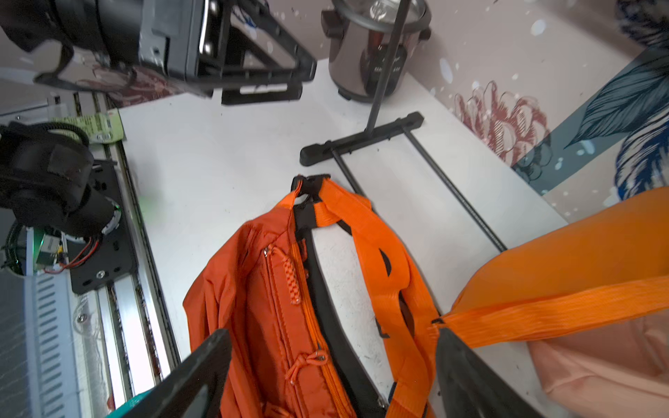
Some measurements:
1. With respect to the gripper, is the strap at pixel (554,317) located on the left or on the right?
right
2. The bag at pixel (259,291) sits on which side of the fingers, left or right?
left
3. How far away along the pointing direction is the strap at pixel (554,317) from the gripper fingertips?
2.4 inches
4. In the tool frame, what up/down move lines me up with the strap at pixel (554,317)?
2.3 inches down
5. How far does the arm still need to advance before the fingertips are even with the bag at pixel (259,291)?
6.5 inches
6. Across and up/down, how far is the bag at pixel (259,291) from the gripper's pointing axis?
3.9 inches left and 5.6 inches down
